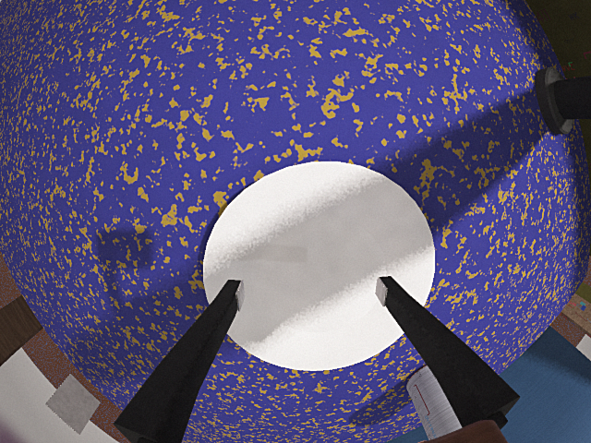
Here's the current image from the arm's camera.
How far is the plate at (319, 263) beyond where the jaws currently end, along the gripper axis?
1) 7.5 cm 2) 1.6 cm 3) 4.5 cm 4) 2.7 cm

3

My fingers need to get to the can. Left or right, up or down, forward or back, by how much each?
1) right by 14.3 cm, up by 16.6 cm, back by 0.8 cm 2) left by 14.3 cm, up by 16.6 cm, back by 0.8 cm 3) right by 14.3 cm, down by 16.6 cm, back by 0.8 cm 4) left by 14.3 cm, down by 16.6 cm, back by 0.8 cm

3

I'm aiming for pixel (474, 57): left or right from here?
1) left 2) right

2

